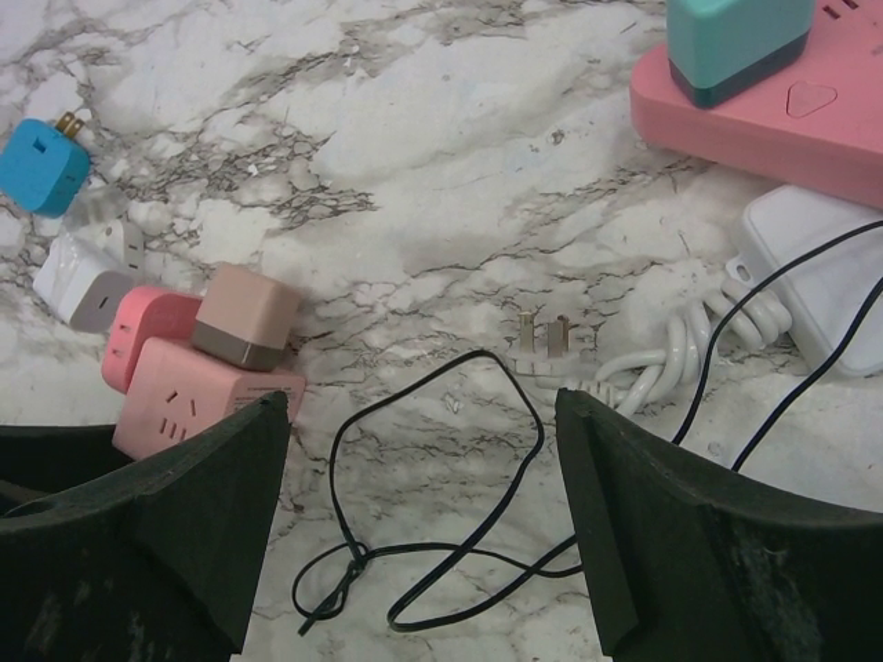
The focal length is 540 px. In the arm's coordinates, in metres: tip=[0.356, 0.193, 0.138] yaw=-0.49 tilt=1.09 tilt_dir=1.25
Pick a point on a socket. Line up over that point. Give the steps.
Socket: at (745, 131)
Spot straight below the gripper: (514, 421)
Offset right in the picture ≈ 0.102 m
Offset up in the picture ≈ 0.102 m
Picture right, in the arm's axes = (cos(yaw), sin(yaw)) = (cos(-0.49), sin(-0.49)) = (0.882, -0.471)
Picture up, in the arm's axes = (-sin(yaw), cos(yaw)) = (0.471, 0.882)
Move = offset right × picture right + offset up × picture up = 0.102 × (0.882, -0.471) + 0.102 × (0.471, 0.882) = (0.138, 0.042) m
Goal = tip + move = (0.356, 0.193) + (0.138, 0.042) = (0.494, 0.235) m
Length of the move = √(0.138² + 0.042²) = 0.144 m
Lined up already (within 0.02 m)? 0.144 ≥ 0.02, so no
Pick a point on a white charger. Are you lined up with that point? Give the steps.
White charger: at (82, 283)
Spot straight below the gripper: (514, 421)
Offset right in the picture ≈ -0.236 m
Offset up in the picture ≈ 0.081 m
Picture right, in the arm's axes = (cos(yaw), sin(yaw)) = (cos(-0.49), sin(-0.49)) = (0.882, -0.471)
Picture up, in the arm's axes = (-sin(yaw), cos(yaw)) = (0.471, 0.882)
Move = offset right × picture right + offset up × picture up = -0.236 × (0.882, -0.471) + 0.081 × (0.471, 0.882) = (-0.170, 0.183) m
Goal = tip + move = (0.356, 0.193) + (-0.170, 0.183) = (0.186, 0.376) m
Length of the move = √((-0.170)² + 0.183²) = 0.250 m
Lined up (within 0.02 m)? 0.250 ≥ 0.02, so no
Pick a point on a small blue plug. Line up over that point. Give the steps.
Small blue plug: at (44, 164)
Spot straight below the gripper: (514, 421)
Offset right in the picture ≈ -0.316 m
Offset up in the picture ≈ 0.182 m
Picture right, in the arm's axes = (cos(yaw), sin(yaw)) = (cos(-0.49), sin(-0.49)) = (0.882, -0.471)
Picture up, in the arm's axes = (-sin(yaw), cos(yaw)) = (0.471, 0.882)
Move = offset right × picture right + offset up × picture up = -0.316 × (0.882, -0.471) + 0.182 × (0.471, 0.882) = (-0.193, 0.309) m
Goal = tip + move = (0.356, 0.193) + (-0.193, 0.309) = (0.163, 0.502) m
Length of the move = √((-0.193)² + 0.309²) = 0.364 m
Lined up already (within 0.02 m)? 0.364 ≥ 0.02, so no
